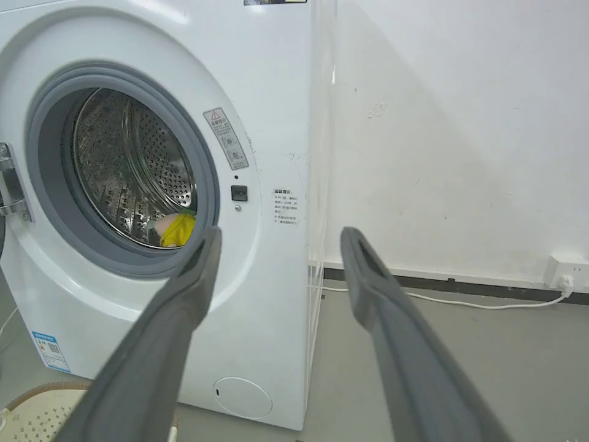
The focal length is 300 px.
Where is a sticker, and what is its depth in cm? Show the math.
Location: (215, 115)
Opposite edges: (212, 110), (242, 167)
Size in pixels = sqrt((242 - 212)^2 + (167 - 110)^2) = 64 px
True size: about 8.1 cm
Depth = focal length * true size / size in pixels = 300 * 8.1 / 64 = 38.0 cm
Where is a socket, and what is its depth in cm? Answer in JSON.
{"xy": [564, 264], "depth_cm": 79.8}
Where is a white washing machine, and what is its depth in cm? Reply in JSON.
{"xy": [125, 169], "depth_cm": 69.3}
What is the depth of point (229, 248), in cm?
45.2
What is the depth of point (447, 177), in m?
0.814
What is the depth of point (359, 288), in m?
0.089
